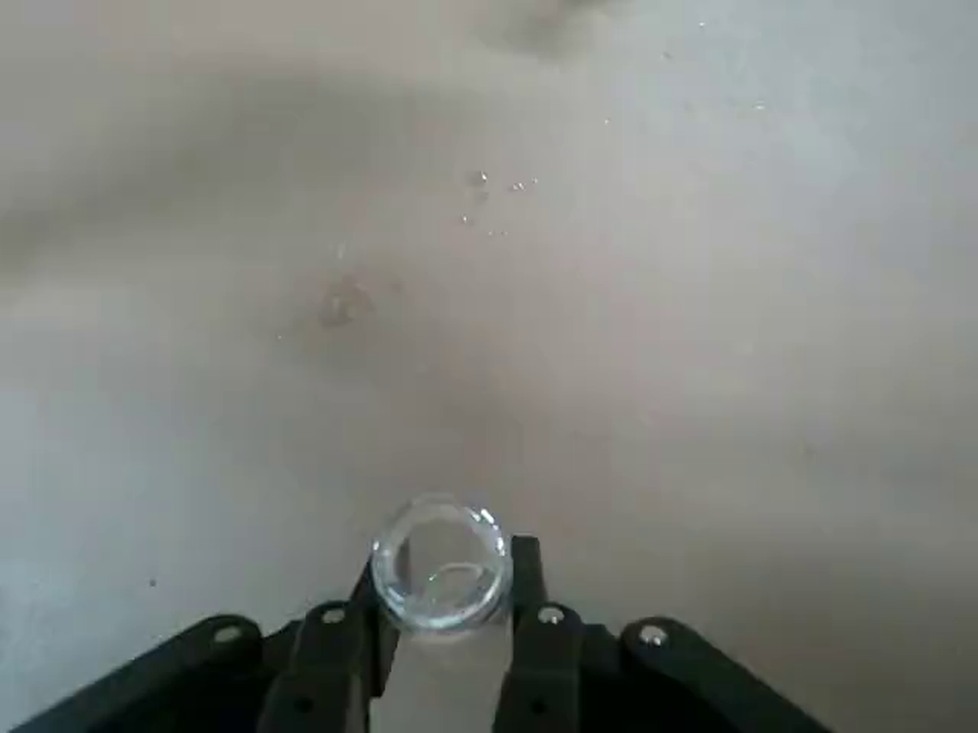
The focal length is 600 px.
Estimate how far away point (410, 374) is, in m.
0.316
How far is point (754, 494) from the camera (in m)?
0.304
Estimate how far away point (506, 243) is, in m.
0.327
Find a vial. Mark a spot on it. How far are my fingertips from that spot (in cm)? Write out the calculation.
Where the fingertips would meet: at (460, 567), depth: about 15.6 cm
Vial: at (439, 558), depth: about 12.2 cm
Ahead = object depth - fingertip depth = 12.2 - 15.6 = -3.4 cm
Right of the fingertips: about -0.3 cm
Down from the fingertips: about -1.3 cm
Straight-line distance = sqrt(ahead^2 + right^2 + down^2) = sqrt((-3.4)^2 + (-0.3)^2 + (-1.3)^2) = 3.7 cm
